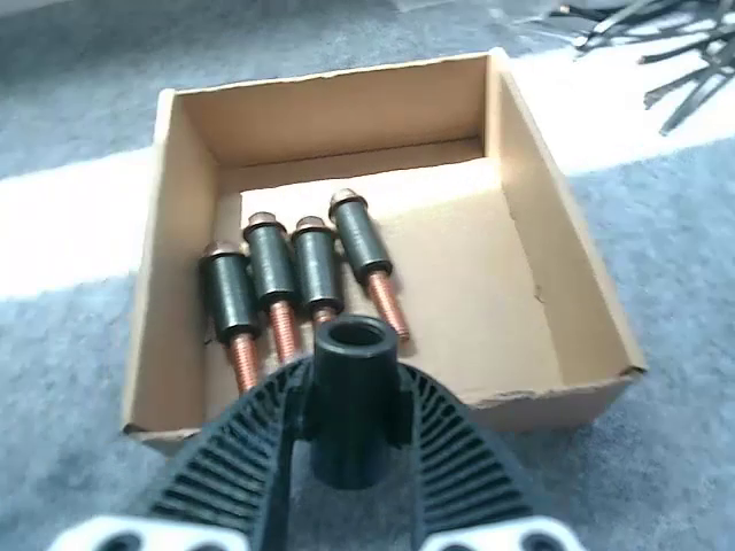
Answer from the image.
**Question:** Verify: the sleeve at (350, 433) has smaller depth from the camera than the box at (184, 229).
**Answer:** Yes.

